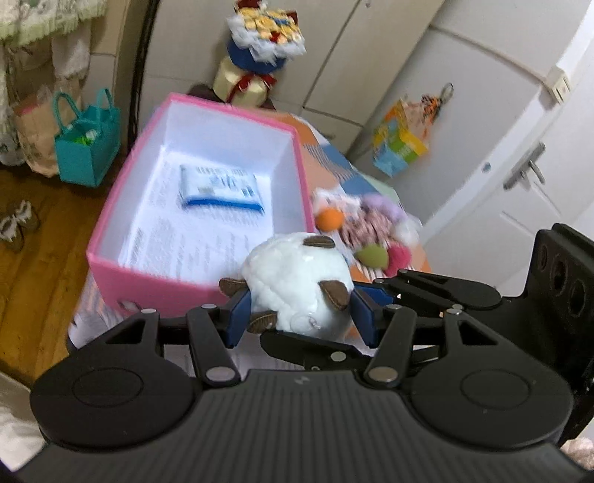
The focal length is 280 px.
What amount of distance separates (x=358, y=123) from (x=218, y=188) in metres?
1.110

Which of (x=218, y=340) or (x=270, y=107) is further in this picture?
(x=270, y=107)

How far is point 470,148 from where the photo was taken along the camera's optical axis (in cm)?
75.3

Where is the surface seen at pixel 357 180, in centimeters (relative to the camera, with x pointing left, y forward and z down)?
(-12.7, 60.2, -10.9)

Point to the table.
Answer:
(334, 156)

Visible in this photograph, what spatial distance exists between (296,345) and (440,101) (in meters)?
1.068

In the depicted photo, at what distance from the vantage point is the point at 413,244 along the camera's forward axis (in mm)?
532

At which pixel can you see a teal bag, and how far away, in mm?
(87, 148), 695 mm

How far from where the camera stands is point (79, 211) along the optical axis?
911 millimetres

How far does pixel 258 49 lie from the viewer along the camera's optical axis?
2.186 ft

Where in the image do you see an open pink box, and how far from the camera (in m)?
(111, 237), 0.215 m

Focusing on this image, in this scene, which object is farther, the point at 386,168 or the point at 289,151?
the point at 386,168

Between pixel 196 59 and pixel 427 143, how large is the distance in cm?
93.2

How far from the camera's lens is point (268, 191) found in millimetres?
457

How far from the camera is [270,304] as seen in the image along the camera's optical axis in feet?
0.438

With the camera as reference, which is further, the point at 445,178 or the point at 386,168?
the point at 386,168

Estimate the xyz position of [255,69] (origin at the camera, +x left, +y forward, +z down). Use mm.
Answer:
(140, 760, -500)

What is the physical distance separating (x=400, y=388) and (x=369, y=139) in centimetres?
140.3

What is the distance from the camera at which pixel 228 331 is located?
0.101 meters

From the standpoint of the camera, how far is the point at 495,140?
2.165ft

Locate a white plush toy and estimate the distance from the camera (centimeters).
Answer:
(297, 286), 13.2 centimeters
